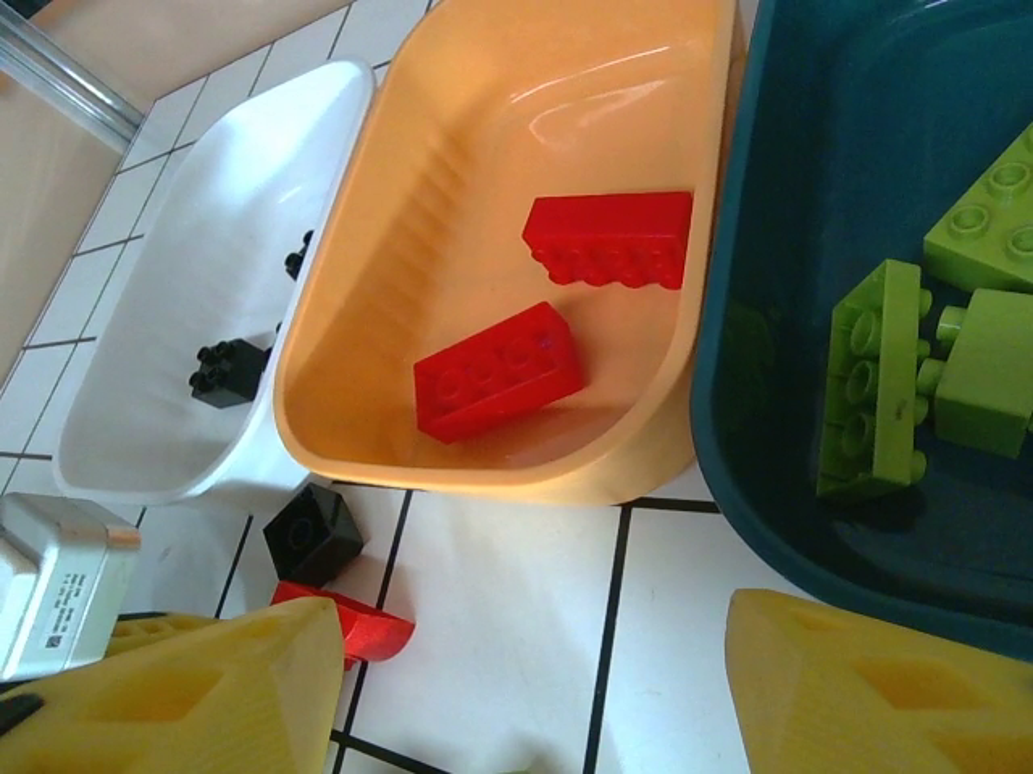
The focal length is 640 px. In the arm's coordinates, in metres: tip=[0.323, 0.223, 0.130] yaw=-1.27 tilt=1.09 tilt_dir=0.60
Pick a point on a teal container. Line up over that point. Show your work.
Teal container: at (775, 323)
Going straight down, the gripper lands at: (734, 697)
Gap right in the image ≈ 0.038 m
Gap up in the image ≈ 0.098 m
Image right, in the arm's axes = (cos(yaw), sin(yaw)) = (cos(-1.27), sin(-1.27)) = (0.296, -0.955)
Image up, in the arm's axes = (-sin(yaw), cos(yaw)) = (0.955, 0.296)
Move = gap right × image right + gap up × image up = 0.038 × (0.296, -0.955) + 0.098 × (0.955, 0.296) = (0.105, -0.007) m
Target = tip + move = (0.323, 0.223) + (0.105, -0.007) = (0.428, 0.216) m
Length of the move = √(0.105² + (-0.007)²) = 0.105 m
Already lined up (within 0.02 m)? 0.105 ≥ 0.02, so no
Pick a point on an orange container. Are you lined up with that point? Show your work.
Orange container: at (485, 194)
Going straight down, the gripper lands at: (734, 697)
Gap right in the image ≈ -0.079 m
Gap up in the image ≈ 0.235 m
Image right, in the arm's axes = (cos(yaw), sin(yaw)) = (cos(-1.27), sin(-1.27)) = (0.296, -0.955)
Image up, in the arm's axes = (-sin(yaw), cos(yaw)) = (0.955, 0.296)
Move = gap right × image right + gap up × image up = -0.079 × (0.296, -0.955) + 0.235 × (0.955, 0.296) = (0.201, 0.145) m
Target = tip + move = (0.323, 0.223) + (0.201, 0.145) = (0.524, 0.368) m
Length of the move = √(0.201² + 0.145²) = 0.248 m
Lined up (within 0.02 m)? 0.248 ≥ 0.02, so no
